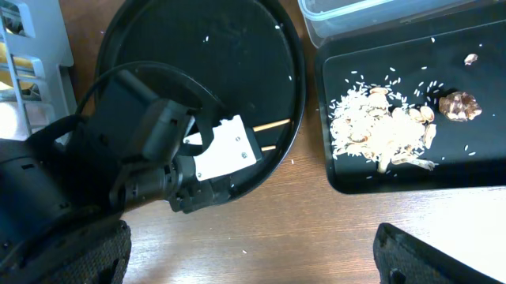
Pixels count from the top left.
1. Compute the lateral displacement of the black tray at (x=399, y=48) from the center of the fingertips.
Roughly 183 mm to the right.
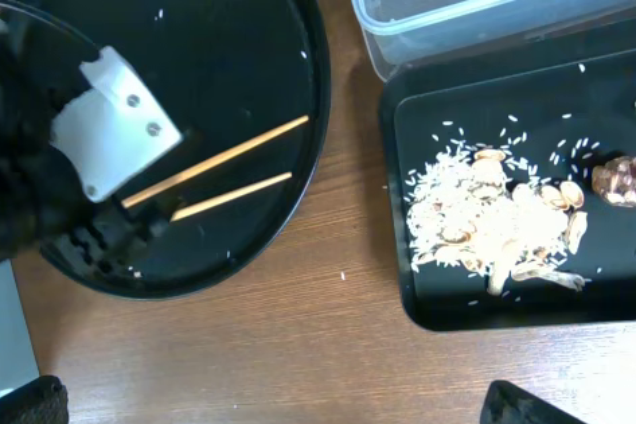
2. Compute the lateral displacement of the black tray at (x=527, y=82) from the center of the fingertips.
Roughly 185 mm to the right.
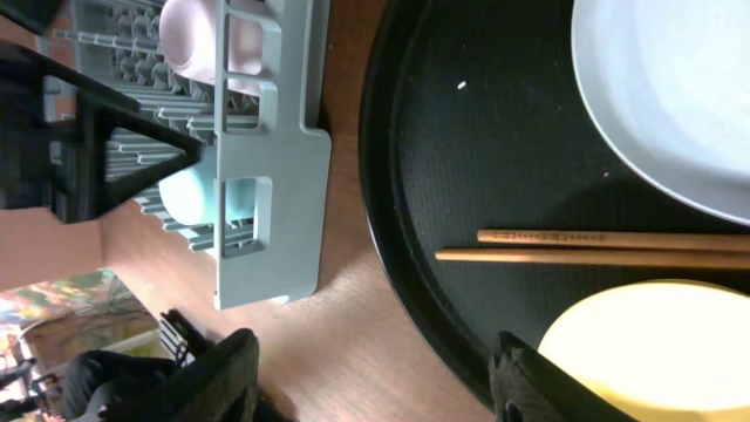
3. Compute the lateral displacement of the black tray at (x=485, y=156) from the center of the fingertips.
Roughly 72 mm to the right.
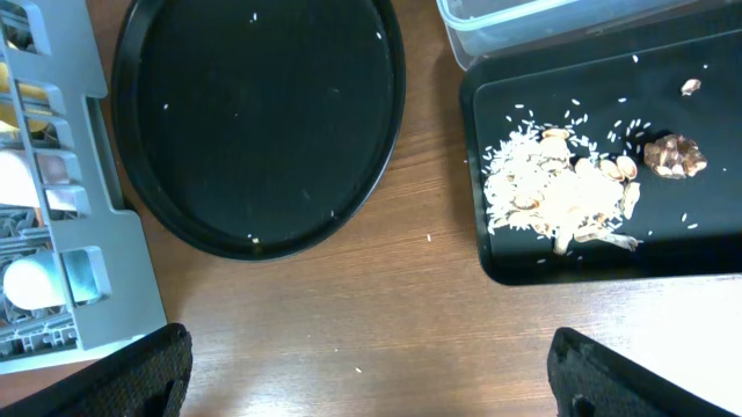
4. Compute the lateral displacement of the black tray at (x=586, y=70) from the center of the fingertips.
Roughly 183 mm to the right.
